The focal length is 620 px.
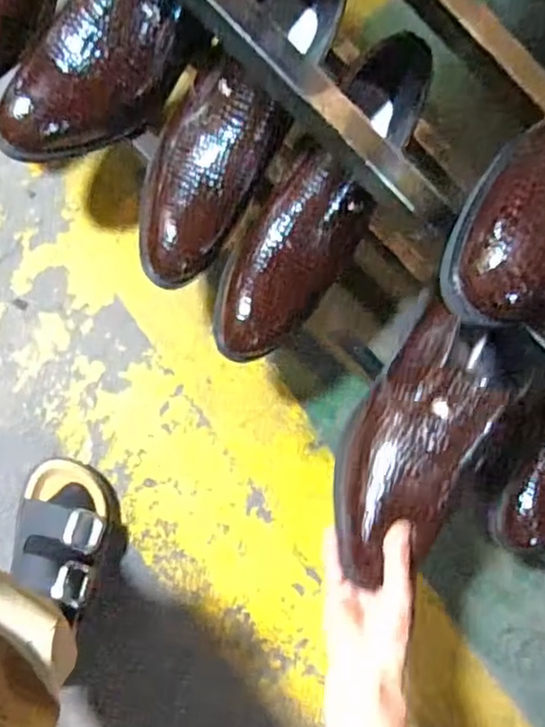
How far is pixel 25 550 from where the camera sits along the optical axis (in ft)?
1.905

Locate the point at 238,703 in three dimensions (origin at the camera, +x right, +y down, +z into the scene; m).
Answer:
(-0.038, 0.392, 0.669)

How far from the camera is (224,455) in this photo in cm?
70.7

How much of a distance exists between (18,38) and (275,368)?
40.7 cm

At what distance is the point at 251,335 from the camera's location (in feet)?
1.826

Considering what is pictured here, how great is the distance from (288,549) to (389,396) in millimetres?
284

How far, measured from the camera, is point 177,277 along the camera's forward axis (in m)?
0.555

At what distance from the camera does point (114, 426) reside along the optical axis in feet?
2.231

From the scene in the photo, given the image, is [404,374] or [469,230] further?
[404,374]

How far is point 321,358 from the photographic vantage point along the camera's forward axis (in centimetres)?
74.6

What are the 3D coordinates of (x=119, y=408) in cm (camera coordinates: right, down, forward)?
(-17.5, 5.2, 68.3)

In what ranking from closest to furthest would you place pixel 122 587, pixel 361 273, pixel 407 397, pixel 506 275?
pixel 506 275 → pixel 407 397 → pixel 122 587 → pixel 361 273

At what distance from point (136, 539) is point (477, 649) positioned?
45.0 centimetres

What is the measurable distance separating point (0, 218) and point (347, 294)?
0.399 metres

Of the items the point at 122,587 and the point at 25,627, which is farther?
the point at 122,587

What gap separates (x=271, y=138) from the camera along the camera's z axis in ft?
1.814

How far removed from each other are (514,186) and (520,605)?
0.589 m

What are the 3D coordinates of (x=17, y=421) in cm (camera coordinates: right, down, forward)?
(-28.1, 6.4, 64.9)

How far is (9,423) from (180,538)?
0.758 ft

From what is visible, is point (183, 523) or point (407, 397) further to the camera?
point (183, 523)

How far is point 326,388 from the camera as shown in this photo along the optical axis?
746 mm

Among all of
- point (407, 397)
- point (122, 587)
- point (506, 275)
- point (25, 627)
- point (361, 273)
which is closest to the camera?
point (25, 627)

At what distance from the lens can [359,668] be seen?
43.3 centimetres
